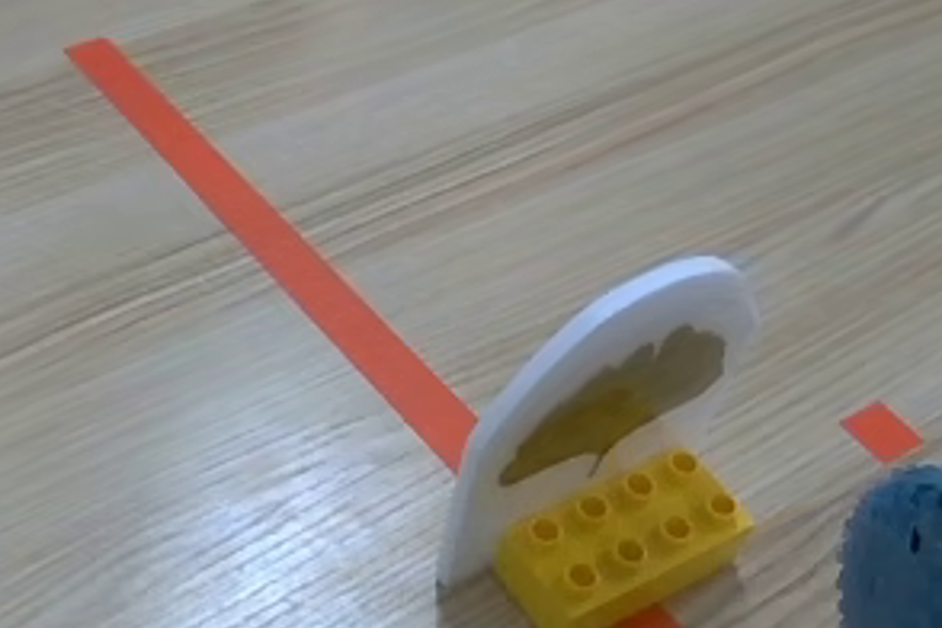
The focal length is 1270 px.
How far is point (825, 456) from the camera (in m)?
0.39
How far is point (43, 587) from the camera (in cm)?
35.0
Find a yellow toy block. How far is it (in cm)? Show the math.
Position in the image: (655, 530)
Edges: (517, 599), (726, 494)
Apparent size = √((726 - 517)² + (599 - 494)²) = 234 px
True size ≈ 6.5 cm
Distance = focal length × true size / apparent size = 1270 × 6.5 / 234 = 35.3 cm
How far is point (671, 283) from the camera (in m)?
0.29
